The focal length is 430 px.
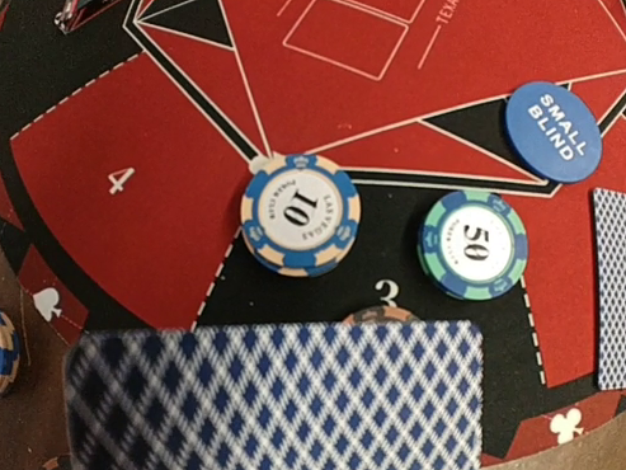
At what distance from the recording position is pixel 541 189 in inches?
6.13

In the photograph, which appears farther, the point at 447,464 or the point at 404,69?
the point at 404,69

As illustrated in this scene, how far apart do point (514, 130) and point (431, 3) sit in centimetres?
7.6

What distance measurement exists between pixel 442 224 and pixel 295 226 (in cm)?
5.1

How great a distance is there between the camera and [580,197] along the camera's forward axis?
0.155 m

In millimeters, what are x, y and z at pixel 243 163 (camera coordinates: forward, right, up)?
(162, -27, 28)

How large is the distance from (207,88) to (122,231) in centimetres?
6.8

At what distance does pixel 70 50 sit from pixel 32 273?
0.365ft

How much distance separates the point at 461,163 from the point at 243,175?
0.277 ft

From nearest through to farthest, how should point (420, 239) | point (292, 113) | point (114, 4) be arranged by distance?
point (420, 239) → point (292, 113) → point (114, 4)

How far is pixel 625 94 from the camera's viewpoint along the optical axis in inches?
6.57

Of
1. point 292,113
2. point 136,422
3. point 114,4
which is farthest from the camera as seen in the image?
point 114,4

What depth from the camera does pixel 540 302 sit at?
0.145 meters

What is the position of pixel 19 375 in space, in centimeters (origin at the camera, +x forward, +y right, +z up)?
(14.7, -12.7, -5.6)

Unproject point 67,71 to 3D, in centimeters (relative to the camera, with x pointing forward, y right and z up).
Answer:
(17.7, -12.0, 8.1)

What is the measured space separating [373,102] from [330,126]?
21 millimetres

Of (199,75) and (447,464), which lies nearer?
(447,464)

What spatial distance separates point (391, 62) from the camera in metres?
0.171

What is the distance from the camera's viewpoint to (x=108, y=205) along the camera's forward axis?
0.160m

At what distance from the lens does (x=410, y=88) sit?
0.167 m

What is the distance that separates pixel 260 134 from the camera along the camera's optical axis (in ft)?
0.539

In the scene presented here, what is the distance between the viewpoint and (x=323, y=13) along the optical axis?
0.585 feet

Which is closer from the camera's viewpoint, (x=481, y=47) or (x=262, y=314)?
(x=262, y=314)
